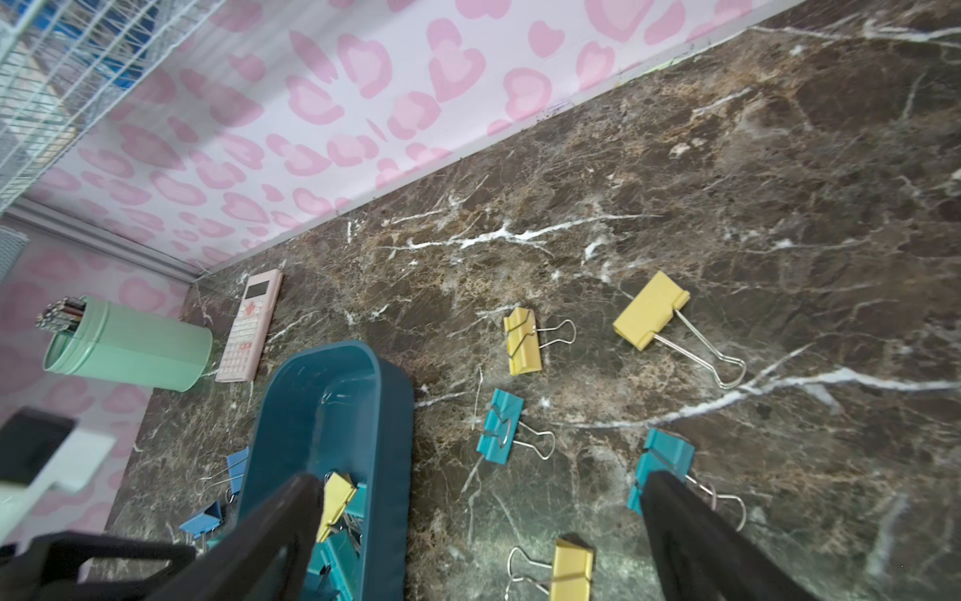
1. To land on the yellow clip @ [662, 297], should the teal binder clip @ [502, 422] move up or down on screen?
Up.
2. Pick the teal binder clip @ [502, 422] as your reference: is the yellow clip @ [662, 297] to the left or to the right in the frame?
Right.
